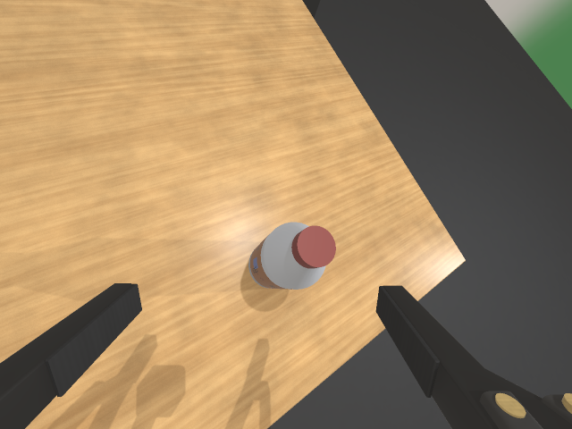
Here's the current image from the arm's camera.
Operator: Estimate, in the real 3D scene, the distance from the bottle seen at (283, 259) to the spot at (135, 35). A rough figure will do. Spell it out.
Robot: forty-two centimetres
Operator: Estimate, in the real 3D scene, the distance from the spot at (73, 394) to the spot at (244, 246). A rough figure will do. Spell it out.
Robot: twenty-one centimetres
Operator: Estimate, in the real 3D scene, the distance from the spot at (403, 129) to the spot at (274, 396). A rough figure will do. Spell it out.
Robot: one hundred ninety-one centimetres
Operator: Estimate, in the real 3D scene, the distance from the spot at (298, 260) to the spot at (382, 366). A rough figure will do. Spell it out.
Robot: one hundred twenty-seven centimetres
